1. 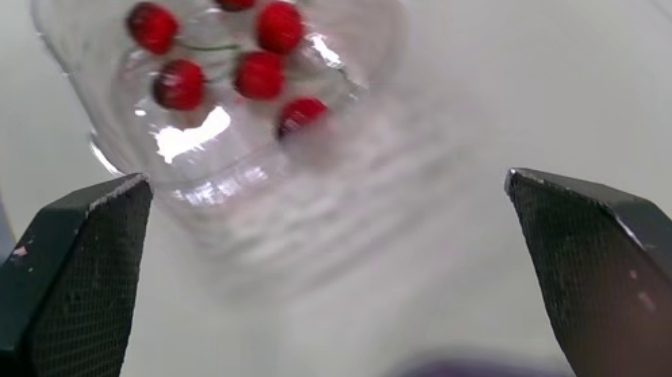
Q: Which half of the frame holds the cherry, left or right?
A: Left
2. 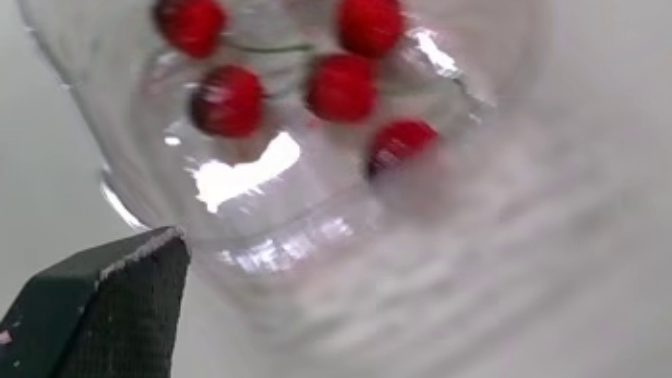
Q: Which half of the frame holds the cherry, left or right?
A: Left
